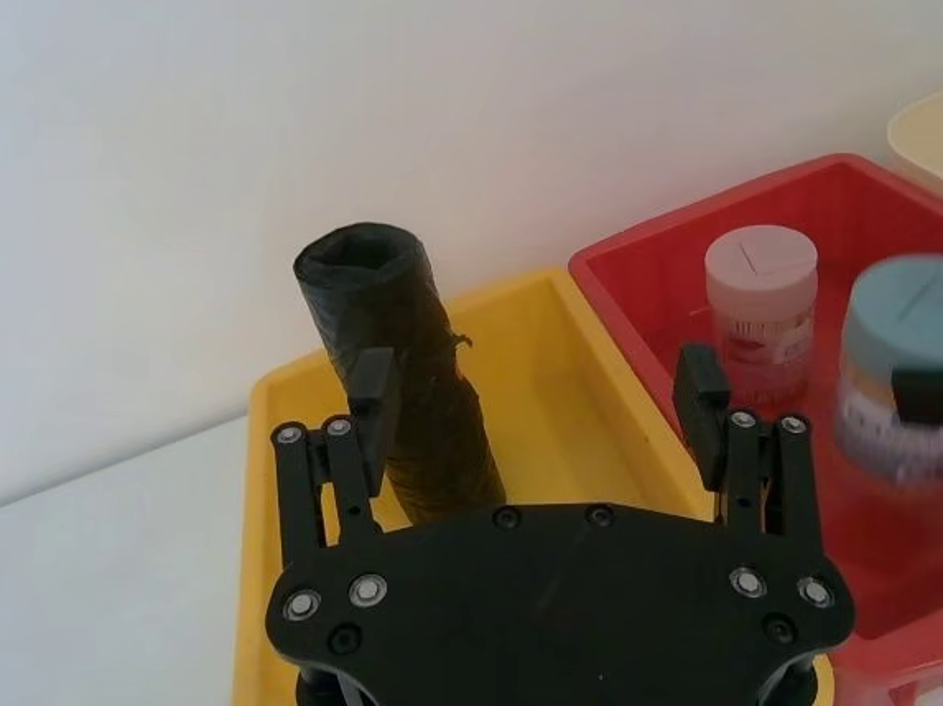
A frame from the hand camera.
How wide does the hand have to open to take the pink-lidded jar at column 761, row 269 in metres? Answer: 0.047 m
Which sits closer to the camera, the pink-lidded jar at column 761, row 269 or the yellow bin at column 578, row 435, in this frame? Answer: the pink-lidded jar
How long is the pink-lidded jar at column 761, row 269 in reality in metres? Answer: 0.093 m
